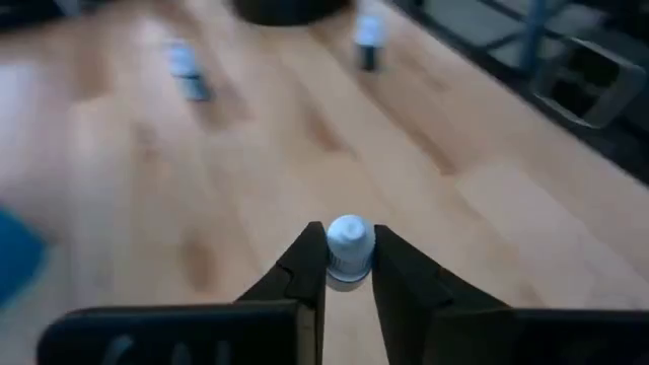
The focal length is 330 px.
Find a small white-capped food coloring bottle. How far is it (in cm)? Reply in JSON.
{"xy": [350, 251], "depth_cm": 9.1}
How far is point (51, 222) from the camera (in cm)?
20.7
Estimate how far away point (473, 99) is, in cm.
24.8
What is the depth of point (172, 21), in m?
0.359
